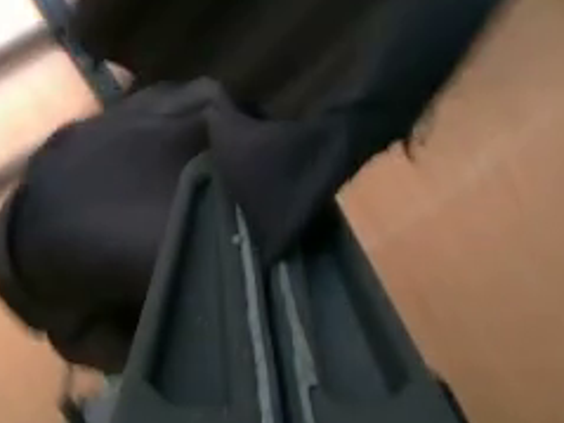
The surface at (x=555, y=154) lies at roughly 1471 millimetres from the camera.
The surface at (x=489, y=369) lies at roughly 1344 millimetres from the camera.
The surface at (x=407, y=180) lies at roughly 1371 millimetres from the camera.
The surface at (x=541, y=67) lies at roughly 1500 millimetres from the camera.
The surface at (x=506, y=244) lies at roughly 1404 millimetres from the camera.
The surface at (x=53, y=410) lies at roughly 1078 millimetres from the camera.
